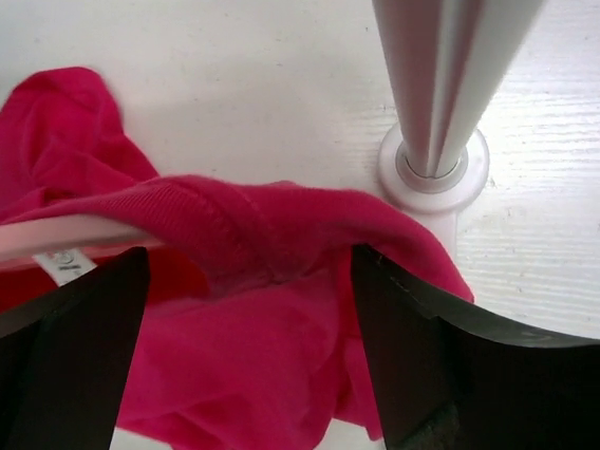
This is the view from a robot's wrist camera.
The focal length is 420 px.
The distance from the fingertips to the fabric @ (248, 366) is 11.8 cm.
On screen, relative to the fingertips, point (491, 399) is lower.
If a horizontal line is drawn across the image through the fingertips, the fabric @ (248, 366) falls below it.
